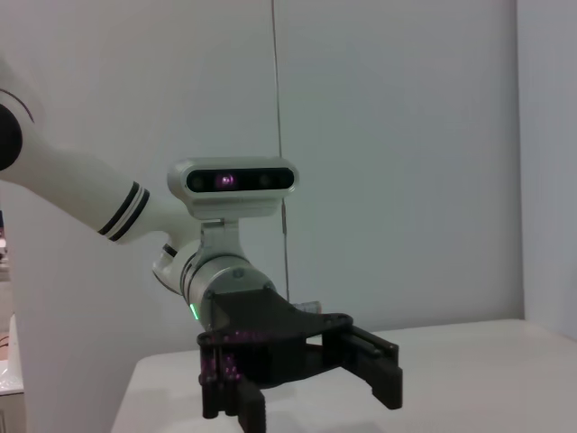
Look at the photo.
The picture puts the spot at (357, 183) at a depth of 829 mm.
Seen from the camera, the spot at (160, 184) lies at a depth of 790 mm.
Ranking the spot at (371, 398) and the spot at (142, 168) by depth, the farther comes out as the spot at (142, 168).
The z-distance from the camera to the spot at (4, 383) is 2169 mm.
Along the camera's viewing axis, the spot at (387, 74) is 815 mm out.
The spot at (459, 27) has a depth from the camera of 821 mm.
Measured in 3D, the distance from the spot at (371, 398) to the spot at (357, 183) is 330 mm.
